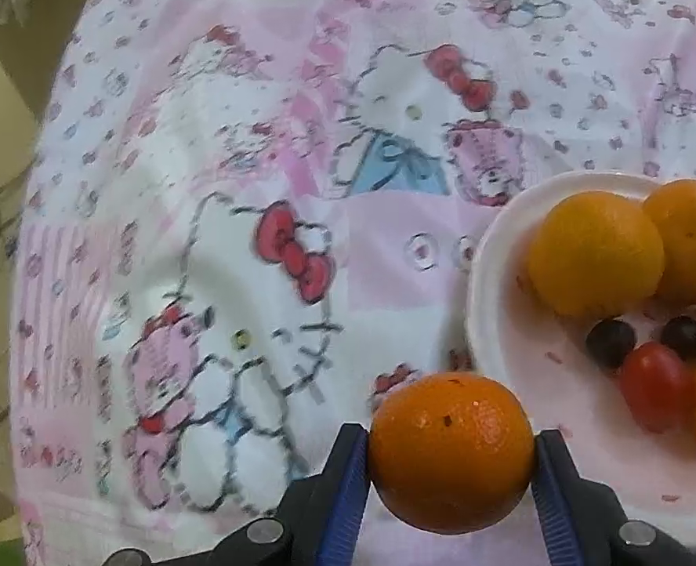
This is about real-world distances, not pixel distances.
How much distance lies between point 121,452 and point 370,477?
5.02 inches

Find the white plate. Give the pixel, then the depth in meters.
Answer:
[501, 254], 0.209 meters

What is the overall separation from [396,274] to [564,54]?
19.9 cm

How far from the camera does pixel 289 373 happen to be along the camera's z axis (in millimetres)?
190

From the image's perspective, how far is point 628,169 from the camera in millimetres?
237

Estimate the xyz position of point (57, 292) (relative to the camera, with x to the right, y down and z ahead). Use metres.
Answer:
(-0.170, 0.002, 0.244)

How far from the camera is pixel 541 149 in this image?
0.807ft

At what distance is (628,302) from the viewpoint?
0.594 ft

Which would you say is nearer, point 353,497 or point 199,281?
point 353,497

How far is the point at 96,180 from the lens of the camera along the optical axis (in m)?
0.264

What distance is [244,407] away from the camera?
184 mm

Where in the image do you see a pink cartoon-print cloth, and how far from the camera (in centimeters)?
(288, 168), 23.1 centimeters

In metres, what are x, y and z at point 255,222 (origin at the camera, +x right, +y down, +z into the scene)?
(-0.042, -0.027, 0.212)

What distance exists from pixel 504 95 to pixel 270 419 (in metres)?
0.222

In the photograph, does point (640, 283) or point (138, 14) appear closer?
point (640, 283)

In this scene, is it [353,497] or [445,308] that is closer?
[353,497]

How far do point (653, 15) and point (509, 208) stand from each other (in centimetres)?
27.6

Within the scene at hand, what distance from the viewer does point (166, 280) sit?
0.212m

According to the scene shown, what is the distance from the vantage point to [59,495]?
19.9 centimetres
